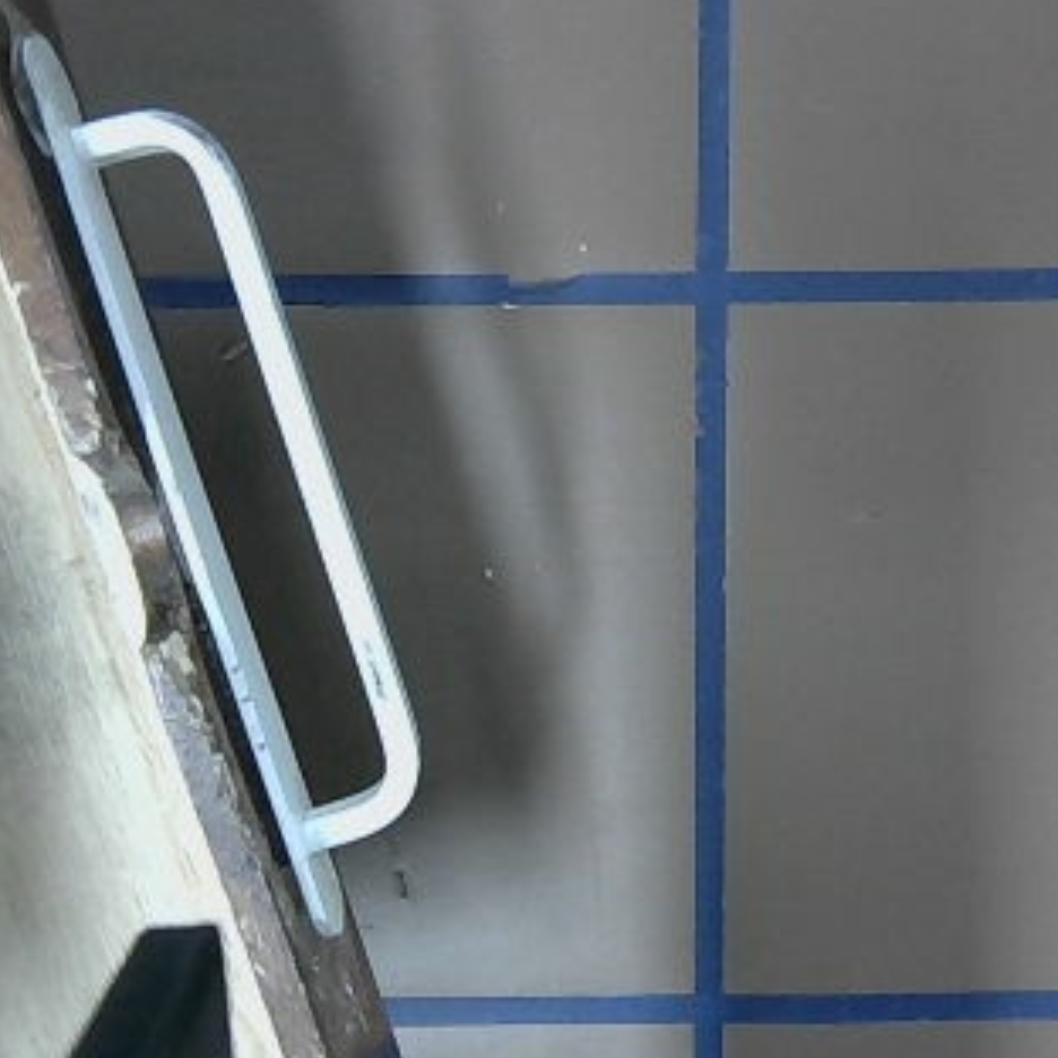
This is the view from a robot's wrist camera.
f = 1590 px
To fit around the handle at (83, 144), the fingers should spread 3.8 centimetres.
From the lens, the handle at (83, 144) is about 33.3 centimetres away.
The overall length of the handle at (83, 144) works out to 16.4 centimetres.
